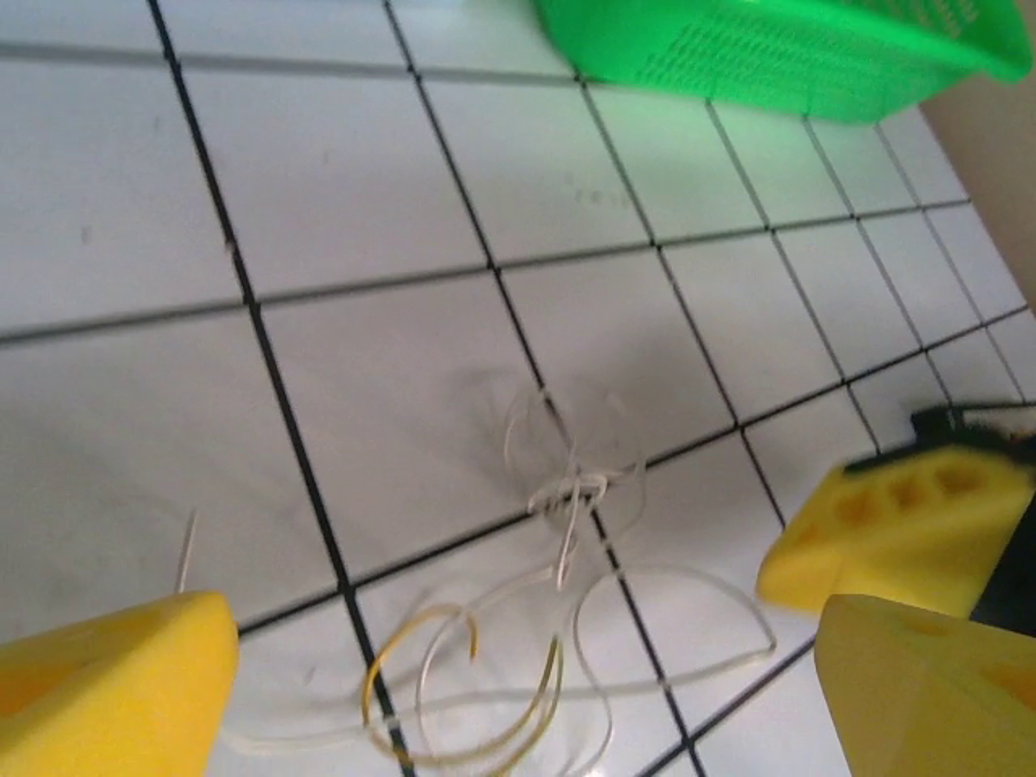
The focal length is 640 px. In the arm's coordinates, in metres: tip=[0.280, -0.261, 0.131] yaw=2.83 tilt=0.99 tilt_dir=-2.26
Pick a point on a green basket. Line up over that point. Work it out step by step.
Green basket: at (847, 60)
Spot straight below the gripper: (324, 653)
Offset right in the image: about 0.234 m
Offset up in the image: about 0.314 m
Image right, in the arm's axes = (cos(yaw), sin(yaw)) = (cos(2.83), sin(2.83)) = (-0.952, 0.307)
Image up, in the arm's axes = (-sin(yaw), cos(yaw)) = (-0.307, -0.952)
Move = offset right * image right + offset up * image up = 0.234 * (-0.952, 0.307) + 0.314 * (-0.307, -0.952) = (-0.319, -0.227) m
New position = tip + move = (0.280, -0.261) + (-0.319, -0.227) = (-0.039, -0.488) m
Distance to move = sqrt((-0.319)^2 + (-0.227)^2) = 0.392 m
Lined up to begin with (within 0.02 m)? 0.392 >= 0.02, so no
